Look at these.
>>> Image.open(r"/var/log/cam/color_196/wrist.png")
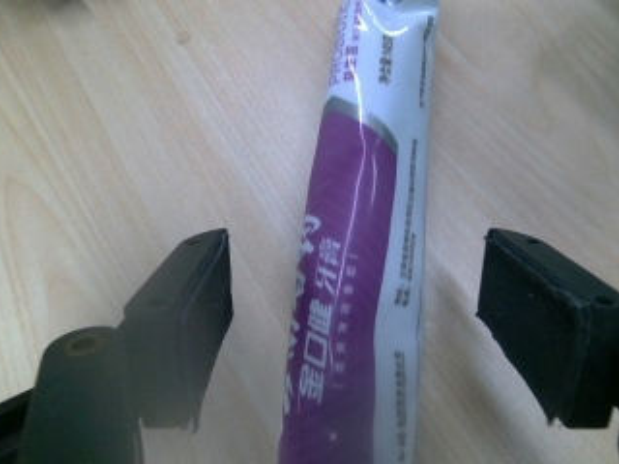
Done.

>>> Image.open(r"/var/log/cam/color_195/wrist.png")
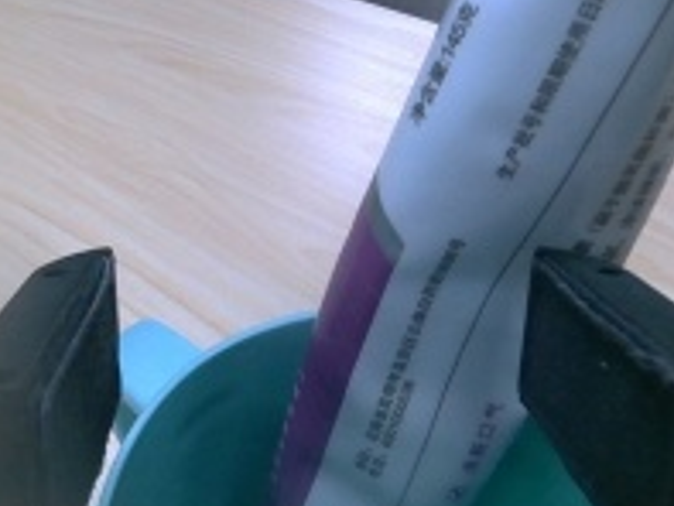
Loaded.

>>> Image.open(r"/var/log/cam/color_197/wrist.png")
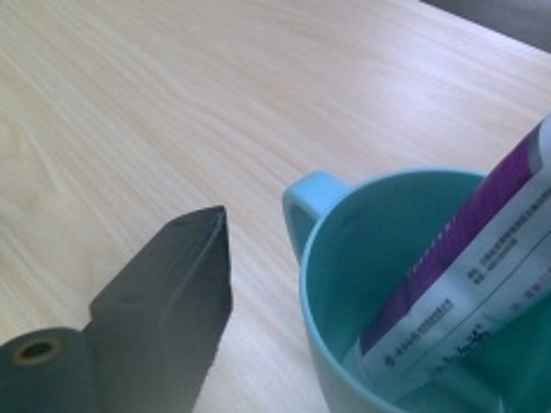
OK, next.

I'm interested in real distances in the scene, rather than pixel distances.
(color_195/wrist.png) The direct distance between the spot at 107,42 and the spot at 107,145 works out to 10.2 cm.
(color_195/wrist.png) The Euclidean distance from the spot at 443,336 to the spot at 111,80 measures 33.9 cm.
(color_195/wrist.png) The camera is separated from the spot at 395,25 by 41.7 cm.
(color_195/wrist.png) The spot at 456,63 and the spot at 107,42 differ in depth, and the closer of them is the spot at 456,63.
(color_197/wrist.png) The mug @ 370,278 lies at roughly 19.2 cm from the camera.
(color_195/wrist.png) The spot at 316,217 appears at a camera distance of 30.7 cm.
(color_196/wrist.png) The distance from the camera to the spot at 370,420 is 9.3 cm.
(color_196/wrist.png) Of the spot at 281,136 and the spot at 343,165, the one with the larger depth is the spot at 281,136.
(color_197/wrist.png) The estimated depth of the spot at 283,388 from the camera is 22.5 cm.
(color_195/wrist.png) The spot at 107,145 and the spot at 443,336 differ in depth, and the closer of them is the spot at 443,336.
